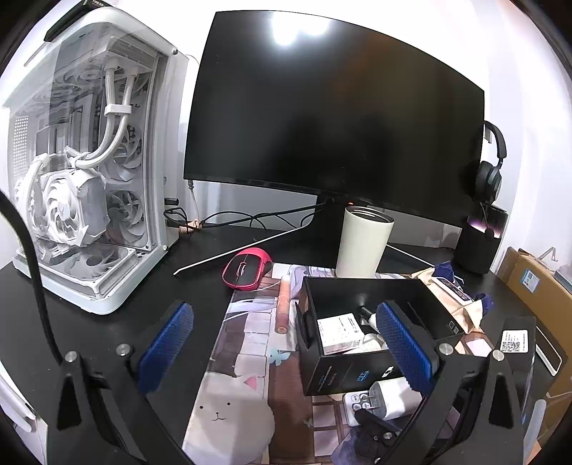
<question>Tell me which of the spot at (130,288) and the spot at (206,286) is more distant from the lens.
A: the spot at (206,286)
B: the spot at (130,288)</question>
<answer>A</answer>
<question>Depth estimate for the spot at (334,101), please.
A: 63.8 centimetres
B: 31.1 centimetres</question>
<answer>B</answer>
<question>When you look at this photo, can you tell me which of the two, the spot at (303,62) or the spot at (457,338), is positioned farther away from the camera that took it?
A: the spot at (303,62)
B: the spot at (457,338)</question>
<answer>A</answer>
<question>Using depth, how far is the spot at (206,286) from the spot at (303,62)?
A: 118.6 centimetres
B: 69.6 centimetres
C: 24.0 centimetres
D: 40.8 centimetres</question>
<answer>D</answer>
